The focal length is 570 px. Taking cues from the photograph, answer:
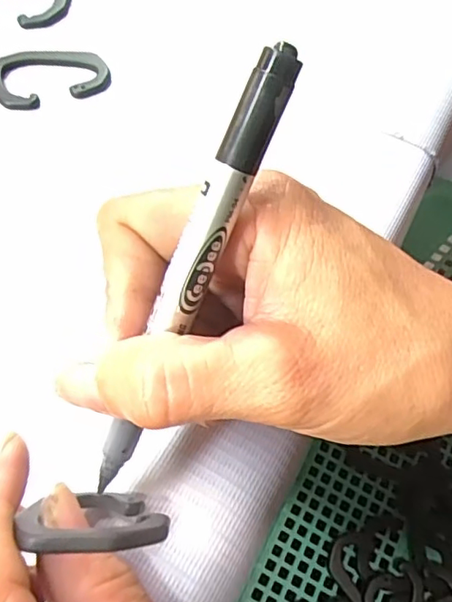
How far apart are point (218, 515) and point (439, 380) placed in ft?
0.246

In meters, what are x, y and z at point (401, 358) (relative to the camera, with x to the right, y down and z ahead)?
(0.039, 0.013, 0.129)

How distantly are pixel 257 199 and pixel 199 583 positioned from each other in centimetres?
10.4

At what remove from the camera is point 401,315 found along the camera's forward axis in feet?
0.430

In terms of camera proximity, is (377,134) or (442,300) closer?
(442,300)

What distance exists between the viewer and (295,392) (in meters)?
0.124

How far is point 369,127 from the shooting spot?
1355 mm

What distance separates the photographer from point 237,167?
12.3 cm

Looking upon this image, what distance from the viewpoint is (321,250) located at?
132 mm

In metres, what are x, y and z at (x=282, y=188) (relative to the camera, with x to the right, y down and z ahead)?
(0.014, -0.027, 0.136)

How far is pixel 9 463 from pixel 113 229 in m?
0.060

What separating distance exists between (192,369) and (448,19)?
3.987 ft

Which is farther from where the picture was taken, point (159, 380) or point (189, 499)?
point (189, 499)

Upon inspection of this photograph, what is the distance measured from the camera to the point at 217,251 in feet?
0.430

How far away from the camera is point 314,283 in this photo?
130mm

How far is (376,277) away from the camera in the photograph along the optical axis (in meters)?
0.133

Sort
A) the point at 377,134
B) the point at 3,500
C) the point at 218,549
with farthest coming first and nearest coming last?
the point at 377,134 → the point at 218,549 → the point at 3,500

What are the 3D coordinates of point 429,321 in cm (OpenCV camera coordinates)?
(4.7, 0.5, 13.3)

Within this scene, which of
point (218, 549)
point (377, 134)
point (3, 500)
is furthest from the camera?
point (377, 134)

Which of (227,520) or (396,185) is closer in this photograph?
(227,520)

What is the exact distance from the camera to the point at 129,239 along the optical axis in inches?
5.55

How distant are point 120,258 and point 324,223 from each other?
2.00 inches

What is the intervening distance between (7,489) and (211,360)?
0.170ft
